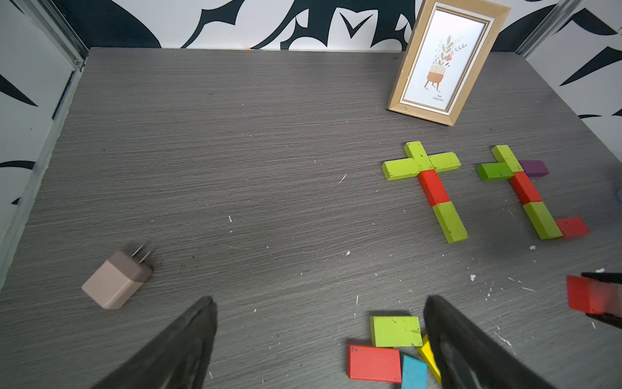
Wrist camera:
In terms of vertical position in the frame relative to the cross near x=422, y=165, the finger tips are further down.
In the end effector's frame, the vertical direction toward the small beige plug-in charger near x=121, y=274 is down.
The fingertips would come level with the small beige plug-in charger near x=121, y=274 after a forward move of 114mm.
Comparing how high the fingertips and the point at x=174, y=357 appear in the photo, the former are higher.
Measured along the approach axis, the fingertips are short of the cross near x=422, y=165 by 297mm.
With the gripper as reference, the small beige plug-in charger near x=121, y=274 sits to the left.
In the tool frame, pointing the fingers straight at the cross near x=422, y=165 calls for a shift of 187mm to the right and 53mm down.
